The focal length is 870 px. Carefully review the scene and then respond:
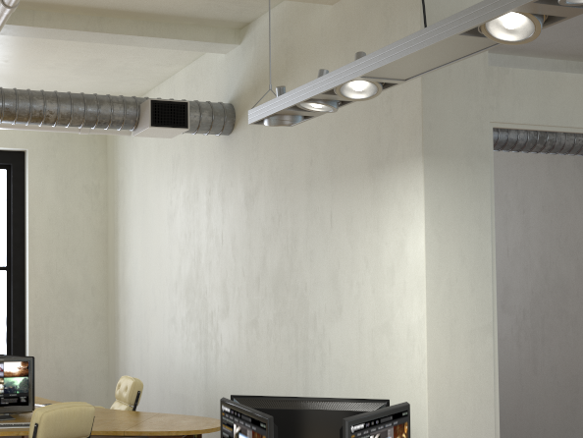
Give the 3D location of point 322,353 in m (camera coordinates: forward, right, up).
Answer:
(7.20, 0.24, -1.08)

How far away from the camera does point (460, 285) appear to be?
6.28 metres

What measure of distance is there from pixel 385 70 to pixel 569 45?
620cm

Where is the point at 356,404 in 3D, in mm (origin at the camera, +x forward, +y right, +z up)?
(4587, 325, -946)

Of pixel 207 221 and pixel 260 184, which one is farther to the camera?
pixel 207 221

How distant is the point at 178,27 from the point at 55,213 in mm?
4447

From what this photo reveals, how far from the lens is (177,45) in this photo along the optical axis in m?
8.56

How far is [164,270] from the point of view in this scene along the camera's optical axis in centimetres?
1024

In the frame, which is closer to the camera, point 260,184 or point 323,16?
point 323,16

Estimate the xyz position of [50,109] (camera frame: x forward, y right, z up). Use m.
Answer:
(7.80, -2.18, 1.02)

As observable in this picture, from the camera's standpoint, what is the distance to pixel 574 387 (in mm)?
11284

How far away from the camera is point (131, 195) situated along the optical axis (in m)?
11.4

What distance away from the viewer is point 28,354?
37.6 feet

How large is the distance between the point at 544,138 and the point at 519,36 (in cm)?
695

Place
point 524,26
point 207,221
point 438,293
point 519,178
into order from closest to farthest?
point 524,26 → point 438,293 → point 207,221 → point 519,178

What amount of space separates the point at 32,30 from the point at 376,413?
5.29 metres

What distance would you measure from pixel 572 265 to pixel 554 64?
2.45 meters

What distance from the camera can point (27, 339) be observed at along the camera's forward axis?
11503 millimetres

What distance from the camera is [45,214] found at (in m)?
11.8

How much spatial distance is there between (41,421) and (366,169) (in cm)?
305

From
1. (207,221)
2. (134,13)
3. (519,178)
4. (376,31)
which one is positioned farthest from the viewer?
(519,178)

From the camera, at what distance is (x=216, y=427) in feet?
23.9

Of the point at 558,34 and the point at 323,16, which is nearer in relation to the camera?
the point at 323,16
